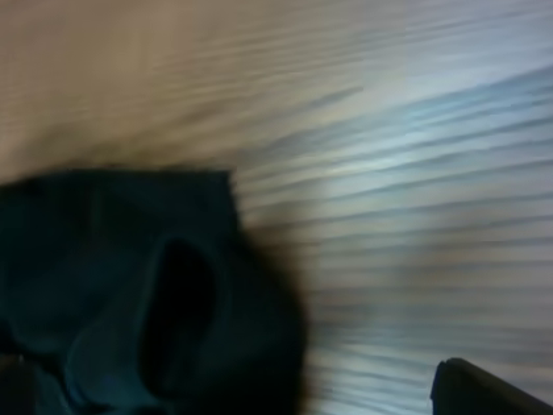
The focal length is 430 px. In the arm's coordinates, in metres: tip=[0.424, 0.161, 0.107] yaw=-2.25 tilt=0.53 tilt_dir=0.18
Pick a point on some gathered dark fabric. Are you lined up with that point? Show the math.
Gathered dark fabric: at (129, 247)
Going straight down, the gripper lands at: (333, 278)
Error right in the picture: about -0.098 m
Error up in the picture: about 0.011 m
Picture right, in the arm's axes = (cos(yaw), sin(yaw)) = (cos(-2.25), sin(-2.25)) = (-0.628, -0.778)
Picture up, in the arm's axes = (-sin(yaw), cos(yaw)) = (0.778, -0.628)
Move = error right * picture right + error up * picture up = -0.098 * (-0.628, -0.778) + 0.011 * (0.778, -0.628) = (0.070, 0.069) m
New position = tip + move = (0.424, 0.161) + (0.070, 0.069) = (0.494, 0.230) m
Distance to move = sqrt(0.070^2 + 0.069^2) = 0.098 m
Lined up (within 0.02 m)? 0.098 >= 0.02, so no
